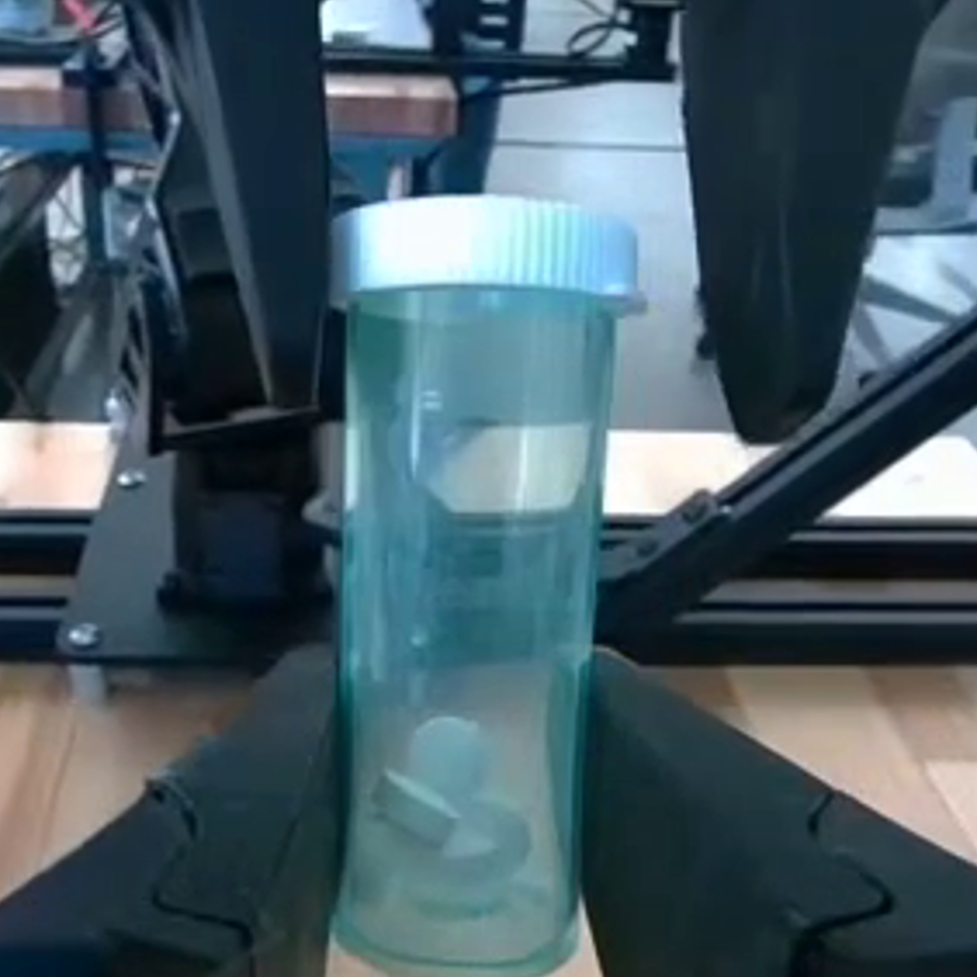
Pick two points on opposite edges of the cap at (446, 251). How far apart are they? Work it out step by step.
Actual size ~ 2.5 cm
Edge pixels: (333, 248), (635, 256)
Size in the image = sqrt((635 - 333)**2 + (256 - 248)**2) = 302 px
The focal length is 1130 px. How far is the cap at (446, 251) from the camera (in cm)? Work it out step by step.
Depth = focal length * actual size / size in the image = 1130 * 2.5 / 302 = 9.4 cm
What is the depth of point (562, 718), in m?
0.095
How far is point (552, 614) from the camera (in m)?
0.093
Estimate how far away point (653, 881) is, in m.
0.081
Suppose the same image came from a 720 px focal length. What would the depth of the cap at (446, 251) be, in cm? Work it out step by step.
Depth = focal length * actual size / size in the image = 720 * 2.5 / 302 = 6.0 cm
